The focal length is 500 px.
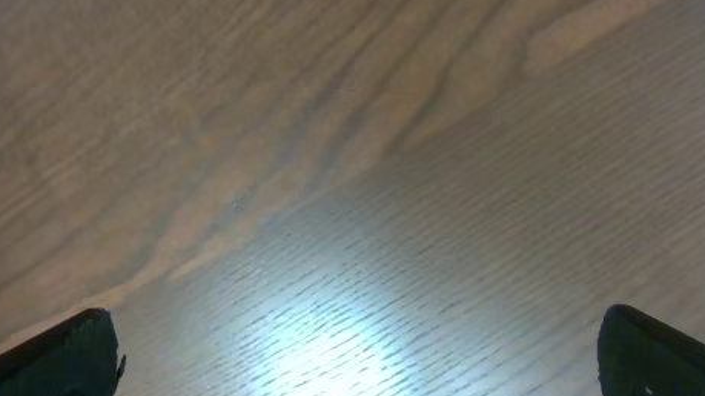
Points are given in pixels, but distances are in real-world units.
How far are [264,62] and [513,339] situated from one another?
0.650 ft

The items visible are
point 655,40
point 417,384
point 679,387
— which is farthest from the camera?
point 417,384

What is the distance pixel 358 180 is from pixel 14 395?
0.20 metres

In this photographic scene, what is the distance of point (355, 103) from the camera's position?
250mm

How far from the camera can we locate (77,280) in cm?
29.2

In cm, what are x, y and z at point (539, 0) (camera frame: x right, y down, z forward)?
(8.8, -9.3, 22.9)

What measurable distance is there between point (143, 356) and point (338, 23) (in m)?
0.22

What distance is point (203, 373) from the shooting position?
30.0 centimetres

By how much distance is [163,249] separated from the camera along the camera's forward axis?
282 millimetres

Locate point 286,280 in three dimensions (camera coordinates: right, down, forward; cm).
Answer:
(-3.6, 4.5, 27.9)

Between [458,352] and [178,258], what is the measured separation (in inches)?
6.45

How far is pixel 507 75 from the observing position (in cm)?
23.9

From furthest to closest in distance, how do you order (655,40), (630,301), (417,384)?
(417,384) > (630,301) > (655,40)

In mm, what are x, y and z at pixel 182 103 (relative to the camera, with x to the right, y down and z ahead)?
(-90, -50, 259)

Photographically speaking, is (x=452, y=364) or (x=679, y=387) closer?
(x=679, y=387)

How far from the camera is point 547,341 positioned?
0.896ft

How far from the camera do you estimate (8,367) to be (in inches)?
2.91

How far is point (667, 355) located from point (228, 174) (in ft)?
0.74

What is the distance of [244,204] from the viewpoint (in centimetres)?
27.0

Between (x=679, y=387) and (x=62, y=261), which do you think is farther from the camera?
(x=62, y=261)

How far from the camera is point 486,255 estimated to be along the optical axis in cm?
26.4

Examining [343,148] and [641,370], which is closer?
[641,370]
